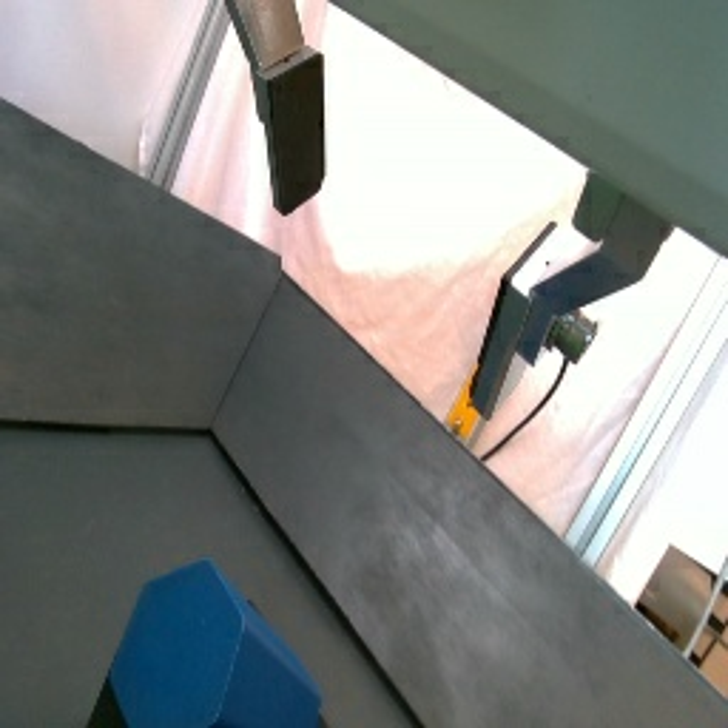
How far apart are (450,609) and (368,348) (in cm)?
33.1

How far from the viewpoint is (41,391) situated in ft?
1.22

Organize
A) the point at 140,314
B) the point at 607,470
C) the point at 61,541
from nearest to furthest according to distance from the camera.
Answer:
the point at 61,541 < the point at 140,314 < the point at 607,470

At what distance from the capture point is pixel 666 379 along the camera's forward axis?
0.47 meters

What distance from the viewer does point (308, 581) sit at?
439mm

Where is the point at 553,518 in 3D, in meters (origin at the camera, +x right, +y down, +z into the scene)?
(0.246, 0.141, 0.550)

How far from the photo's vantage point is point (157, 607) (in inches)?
6.65

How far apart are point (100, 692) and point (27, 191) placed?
320 mm

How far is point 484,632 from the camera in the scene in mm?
410

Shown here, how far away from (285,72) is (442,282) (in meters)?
0.52

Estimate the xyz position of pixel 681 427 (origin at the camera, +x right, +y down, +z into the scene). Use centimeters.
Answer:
(34.9, 4.9, 47.3)

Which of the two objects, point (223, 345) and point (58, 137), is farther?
point (223, 345)

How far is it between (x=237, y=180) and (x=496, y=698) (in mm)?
780

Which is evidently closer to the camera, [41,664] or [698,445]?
[41,664]

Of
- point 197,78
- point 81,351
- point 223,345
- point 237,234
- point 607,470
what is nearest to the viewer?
point 81,351

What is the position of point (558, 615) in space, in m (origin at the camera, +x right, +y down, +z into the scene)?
(0.193, 0.177, 0.418)

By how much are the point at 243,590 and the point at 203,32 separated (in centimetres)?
89.1

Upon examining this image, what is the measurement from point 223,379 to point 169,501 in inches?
6.51

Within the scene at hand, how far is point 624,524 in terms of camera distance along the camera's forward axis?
1.614ft

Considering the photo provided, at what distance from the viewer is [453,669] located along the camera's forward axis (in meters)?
0.39

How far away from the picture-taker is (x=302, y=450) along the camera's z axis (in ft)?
1.67

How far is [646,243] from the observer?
84mm
